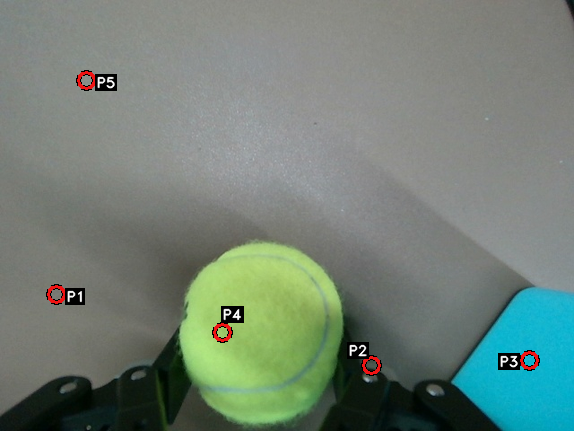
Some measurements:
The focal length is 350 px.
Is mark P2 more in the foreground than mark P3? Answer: no
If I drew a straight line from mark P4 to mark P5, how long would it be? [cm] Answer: 13.5cm
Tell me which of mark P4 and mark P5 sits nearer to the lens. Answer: mark P4
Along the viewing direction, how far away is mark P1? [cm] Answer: 16.5cm
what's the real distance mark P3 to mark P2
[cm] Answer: 6.9cm
